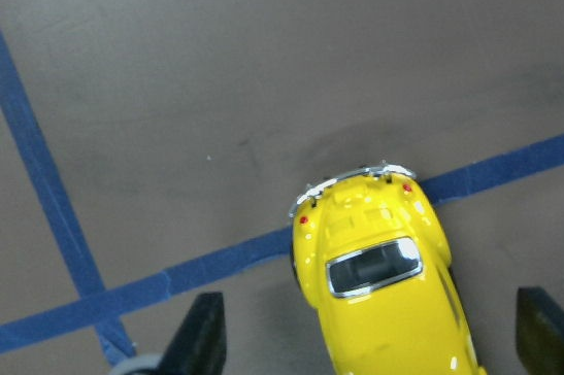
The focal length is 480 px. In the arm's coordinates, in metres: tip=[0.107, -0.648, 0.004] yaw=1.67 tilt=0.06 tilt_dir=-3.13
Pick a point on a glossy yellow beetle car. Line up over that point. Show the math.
Glossy yellow beetle car: pixel (382, 303)
Spot straight below the gripper: (367, 300)
Offset right in the picture ≈ 0.002 m
Offset up in the picture ≈ 0.012 m
Picture right, in the arm's axes = (cos(yaw), sin(yaw)) = (cos(1.67), sin(1.67)) = (-0.099, 0.995)
Picture up, in the arm's axes = (-sin(yaw), cos(yaw)) = (-0.995, -0.099)
Move = offset right × picture right + offset up × picture up = 0.002 × (-0.099, 0.995) + 0.012 × (-0.995, -0.099) = (-0.012, 0.001) m
Target = tip + move = (0.107, -0.648) + (-0.012, 0.001) = (0.095, -0.647) m
Length of the move = √((-0.012)² + 0.001²) = 0.012 m
Lined up before moving (within 0.02 m)? 0.012 < 0.02, so yes
